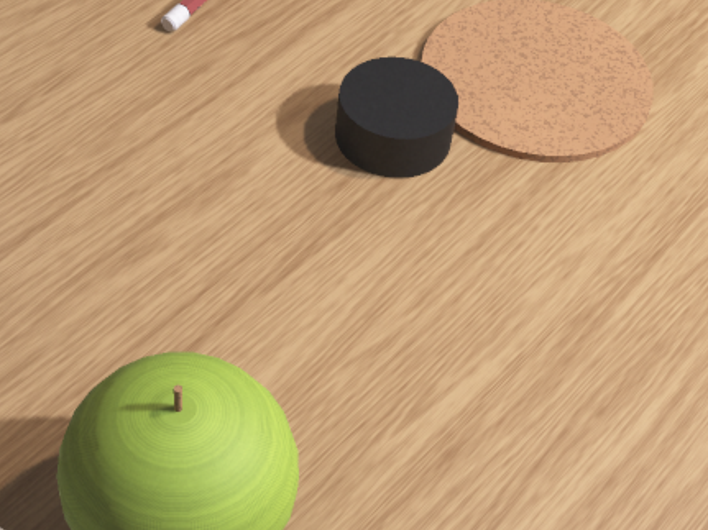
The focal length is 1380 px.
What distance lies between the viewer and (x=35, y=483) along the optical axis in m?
0.458

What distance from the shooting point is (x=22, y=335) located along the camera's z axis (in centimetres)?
49.7

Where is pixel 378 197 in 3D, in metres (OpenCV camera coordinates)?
(0.010, -0.027, 0.557)

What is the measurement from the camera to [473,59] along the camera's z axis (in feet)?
2.006

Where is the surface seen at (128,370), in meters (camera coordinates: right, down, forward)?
(-0.068, 0.032, 0.416)

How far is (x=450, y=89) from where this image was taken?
0.569 m

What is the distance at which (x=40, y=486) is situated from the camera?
0.457m

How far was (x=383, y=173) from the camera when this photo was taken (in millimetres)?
563

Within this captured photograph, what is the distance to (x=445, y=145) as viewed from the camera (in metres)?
0.566

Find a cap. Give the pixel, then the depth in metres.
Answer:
(396, 117), 0.556 metres

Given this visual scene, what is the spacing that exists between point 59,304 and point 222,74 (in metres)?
0.142

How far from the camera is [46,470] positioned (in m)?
0.462

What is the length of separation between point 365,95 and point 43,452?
7.77 inches

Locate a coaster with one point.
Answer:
(541, 79)
